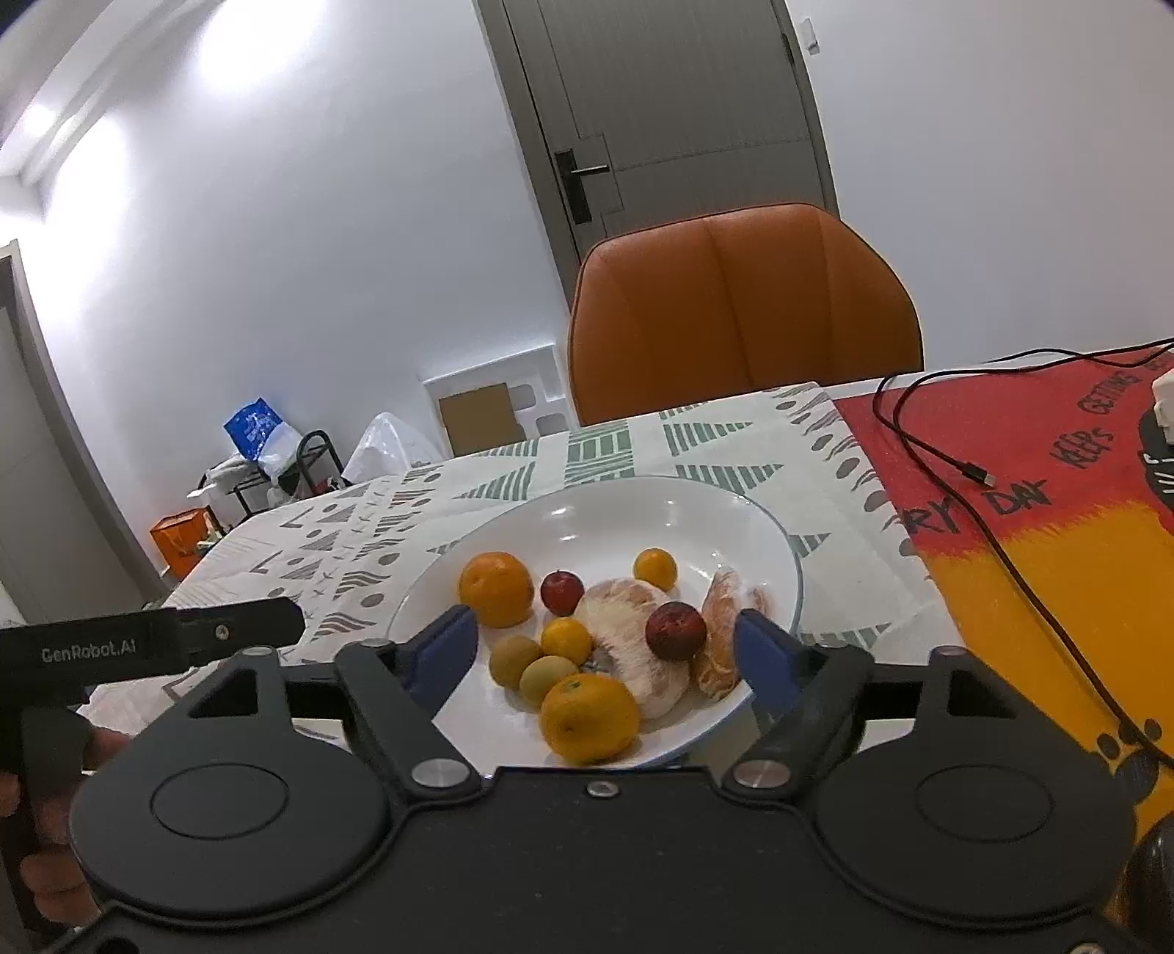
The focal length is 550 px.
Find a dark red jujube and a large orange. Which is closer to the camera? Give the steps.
Dark red jujube: at (676, 629), depth ≈ 21.9 cm
Large orange: at (591, 716), depth ≈ 19.5 cm
Comparison: 19.5 < 21.9
Closer to the camera: large orange
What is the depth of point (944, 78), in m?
0.646
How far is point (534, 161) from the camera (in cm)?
141.6
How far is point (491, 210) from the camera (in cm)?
149.2
